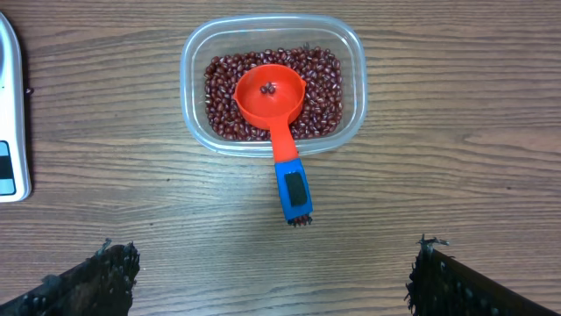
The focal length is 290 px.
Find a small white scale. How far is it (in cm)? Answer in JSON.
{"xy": [14, 172], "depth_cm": 28.4}
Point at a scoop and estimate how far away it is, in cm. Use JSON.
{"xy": [269, 110], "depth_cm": 26.6}
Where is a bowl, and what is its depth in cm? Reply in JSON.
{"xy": [230, 35], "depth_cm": 25.1}
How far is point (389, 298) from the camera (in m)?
0.316
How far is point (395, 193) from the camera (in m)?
0.318
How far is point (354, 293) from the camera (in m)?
0.314
